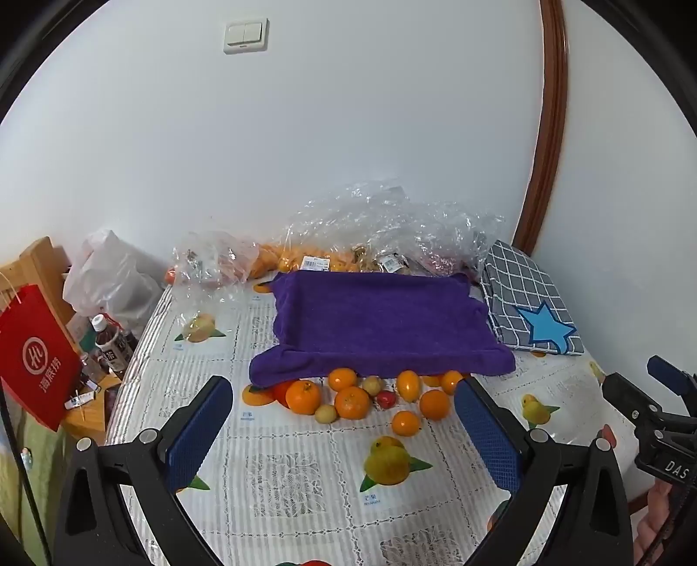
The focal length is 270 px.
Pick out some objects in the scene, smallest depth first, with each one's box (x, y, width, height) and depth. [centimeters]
orange tangerine: [391, 411, 29, 25], 27.9 cm
orange tangerine: [285, 380, 36, 35], 29.0 cm
orange tangerine: [334, 386, 38, 34], 29.2 cm
orange tangerine: [419, 389, 31, 31], 29.7 cm
red fruit: [375, 390, 22, 20], 31.1 cm
orange tangerine: [327, 367, 30, 25], 32.2 cm
orange tangerine: [396, 370, 25, 33], 32.3 cm
red fruit: [271, 380, 27, 28], 32.3 cm
orange tangerine: [441, 370, 29, 25], 33.3 cm
purple towel: [250, 270, 265, 117], 44.1 cm
clear plastic bag: [172, 231, 88, 111], 44.2 cm
gray checkered cloth: [481, 241, 103, 114], 53.1 cm
clear plastic bag: [274, 180, 229, 98], 57.6 cm

